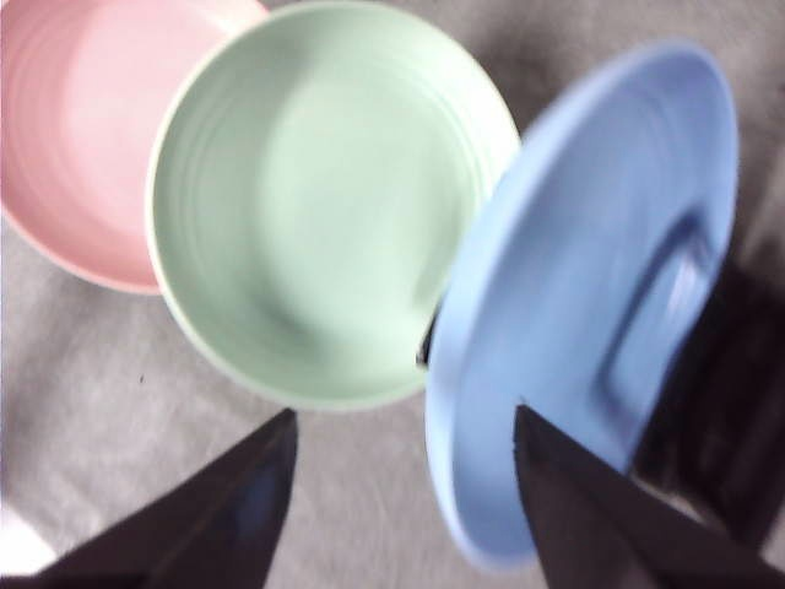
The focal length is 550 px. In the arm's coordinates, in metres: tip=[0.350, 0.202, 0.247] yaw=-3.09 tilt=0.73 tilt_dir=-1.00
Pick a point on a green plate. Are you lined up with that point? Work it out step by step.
Green plate: pixel (334, 150)
Spot straight below the gripper: (447, 427)
Gap right in the picture ≈ -0.089 m
Gap up in the picture ≈ 0.141 m
Picture right, in the arm's axes = (cos(yaw), sin(yaw)) = (cos(-3.09), sin(-3.09)) = (-0.999, -0.052)
Picture up, in the arm's axes = (-sin(yaw), cos(yaw)) = (0.052, -0.999)
Move = gap right × picture right + gap up × picture up = -0.089 × (-0.999, -0.052) + 0.141 × (0.052, -0.999) = (0.096, -0.136) m
New position = tip + move = (0.350, 0.202) + (0.096, -0.136) = (0.446, 0.066) m
Distance to move = √(0.096² + (-0.136)²) = 0.166 m
Lined up (within 0.02 m)? 0.166 ≥ 0.02, so no
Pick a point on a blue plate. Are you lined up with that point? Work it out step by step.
Blue plate: pixel (586, 264)
Spot straight below the gripper: (447, 427)
Gap right in the picture ≈ 0.032 m
Gap up in the picture ≈ 0.064 m
Picture right, in the arm's axes = (cos(yaw), sin(yaw)) = (cos(-3.09), sin(-3.09)) = (-0.999, -0.052)
Picture up, in the arm's axes = (-sin(yaw), cos(yaw)) = (0.052, -0.999)
Move = gap right × picture right + gap up × picture up = 0.032 × (-0.999, -0.052) + 0.064 × (0.052, -0.999) = (-0.029, -0.066) m
New position = tip + move = (0.350, 0.202) + (-0.029, -0.066) = (0.321, 0.136) m
Distance to move = √((-0.029)² + (-0.066)²) = 0.072 m
Lined up (within 0.02 m)? 0.072 ≥ 0.02, so no
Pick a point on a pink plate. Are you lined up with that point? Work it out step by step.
Pink plate: pixel (93, 68)
Spot straight below the gripper: (447, 427)
Gap right in the picture ≈ -0.244 m
Gap up in the picture ≈ 0.213 m
Picture right, in the arm's axes = (cos(yaw), sin(yaw)) = (cos(-3.09), sin(-3.09)) = (-0.999, -0.052)
Picture up, in the arm's axes = (-sin(yaw), cos(yaw)) = (0.052, -0.999)
Move = gap right × picture right + gap up × picture up = -0.244 × (-0.999, -0.052) + 0.213 × (0.052, -0.999) = (0.255, -0.200) m
New position = tip + move = (0.350, 0.202) + (0.255, -0.200) = (0.605, 0.002) m
Distance to move = √(0.255² + (-0.200)²) = 0.324 m
Lined up (within 0.02 m)? 0.324 ≥ 0.02, so no
